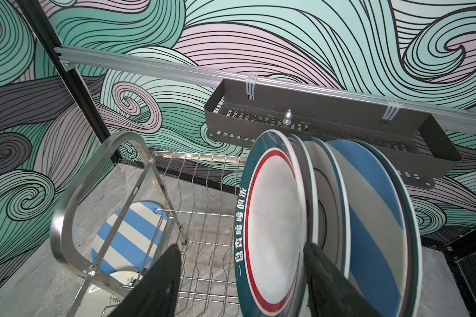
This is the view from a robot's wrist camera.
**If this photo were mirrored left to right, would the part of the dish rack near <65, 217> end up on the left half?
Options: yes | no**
no

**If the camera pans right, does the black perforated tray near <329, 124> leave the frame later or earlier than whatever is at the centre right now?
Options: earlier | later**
later

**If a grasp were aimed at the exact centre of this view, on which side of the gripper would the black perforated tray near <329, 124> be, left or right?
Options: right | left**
right

